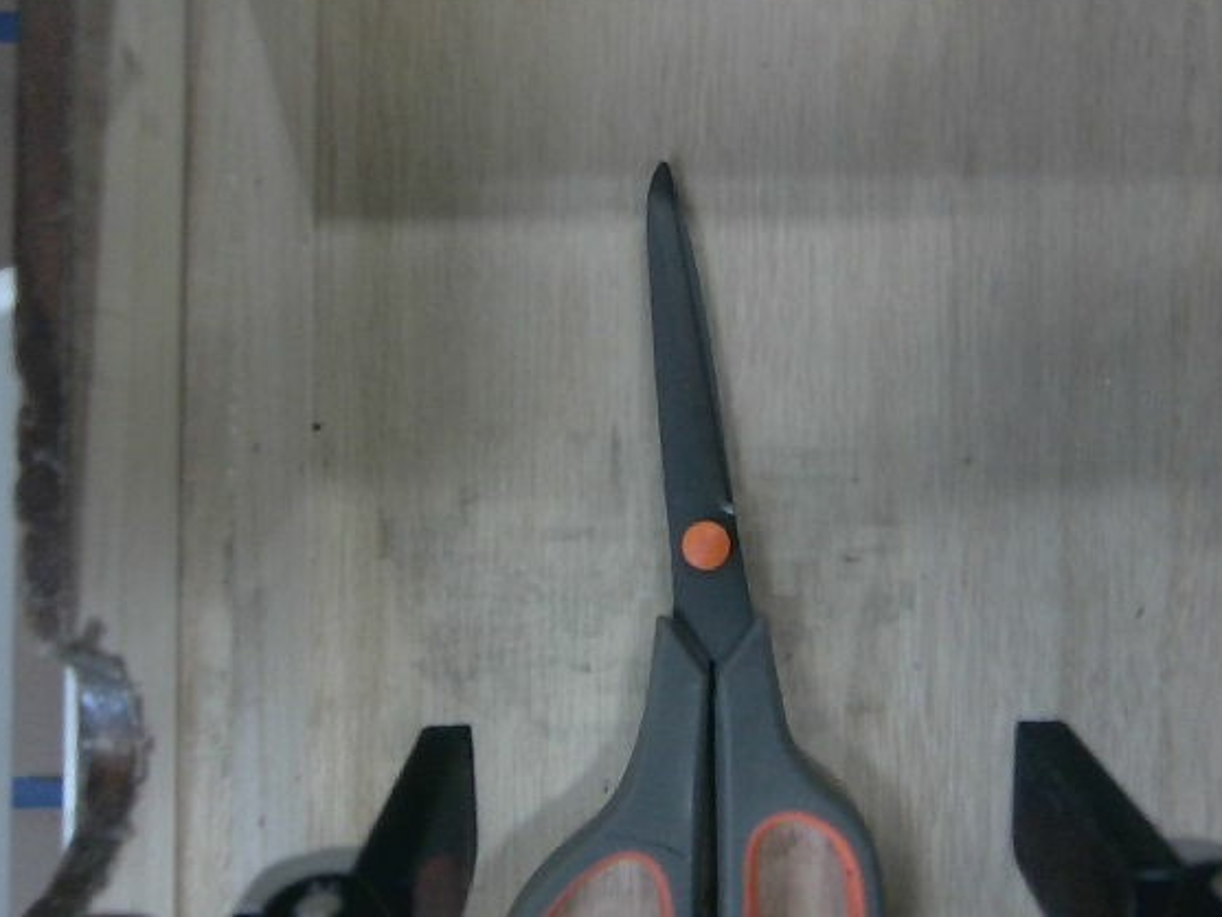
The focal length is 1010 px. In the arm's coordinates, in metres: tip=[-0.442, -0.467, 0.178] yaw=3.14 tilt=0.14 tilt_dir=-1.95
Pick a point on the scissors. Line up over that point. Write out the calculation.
Scissors: at (720, 775)
Spot straight below the gripper: (709, 680)
Gap right in the picture ≈ 0.002 m
Gap up in the picture ≈ -0.019 m
Picture right, in the arm's axes = (cos(yaw), sin(yaw)) = (cos(3.14), sin(3.14)) = (-1.000, 0.002)
Picture up, in the arm's axes = (-sin(yaw), cos(yaw)) = (-0.002, -1.000)
Move = gap right * picture right + gap up * picture up = 0.002 * (-1.000, 0.002) + (-0.019) * (-0.002, -1.000) = (-0.002, 0.019) m
New position = tip + move = (-0.442, -0.467) + (-0.002, 0.019) = (-0.444, -0.448) m
Length of the move = sqrt((-0.002)^2 + 0.019^2) = 0.019 m
Lined up to begin with (within 0.02 m)? 0.019 < 0.02, so yes
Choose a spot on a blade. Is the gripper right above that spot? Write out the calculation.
Blade: at (709, 597)
Spot straight below the gripper: (709, 680)
Gap right in the picture ≈ 0.000 m
Gap up in the picture ≈ 0.017 m
Picture right, in the arm's axes = (cos(yaw), sin(yaw)) = (cos(3.14), sin(3.14)) = (-1.000, 0.002)
Picture up, in the arm's axes = (-sin(yaw), cos(yaw)) = (-0.002, -1.000)
Move = gap right * picture right + gap up * picture up = 0.000 * (-1.000, 0.002) + 0.017 * (-0.002, -1.000) = (0.000, -0.017) m
New position = tip + move = (-0.442, -0.467) + (0.000, -0.017) = (-0.442, -0.484) m
Length of the move = sqrt(0.000^2 + (-0.017)^2) = 0.017 m
Lined up (within 0.02 m)? 0.017 < 0.02, so yes
